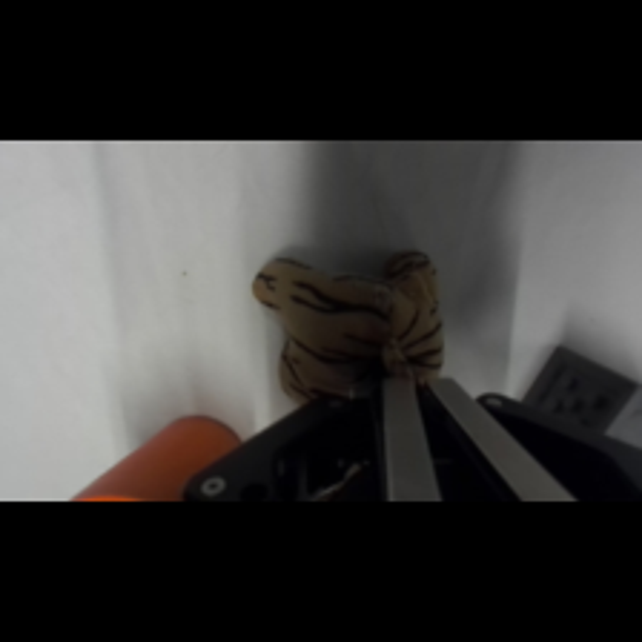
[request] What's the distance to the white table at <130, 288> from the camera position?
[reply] Around 19.9 centimetres
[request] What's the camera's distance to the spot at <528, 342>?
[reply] Around 19.7 centimetres
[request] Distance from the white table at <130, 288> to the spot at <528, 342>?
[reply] Around 22.9 centimetres
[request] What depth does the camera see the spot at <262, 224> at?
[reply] Around 18.8 centimetres
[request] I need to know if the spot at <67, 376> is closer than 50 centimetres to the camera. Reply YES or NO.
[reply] YES
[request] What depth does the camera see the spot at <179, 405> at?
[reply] Around 21.4 centimetres
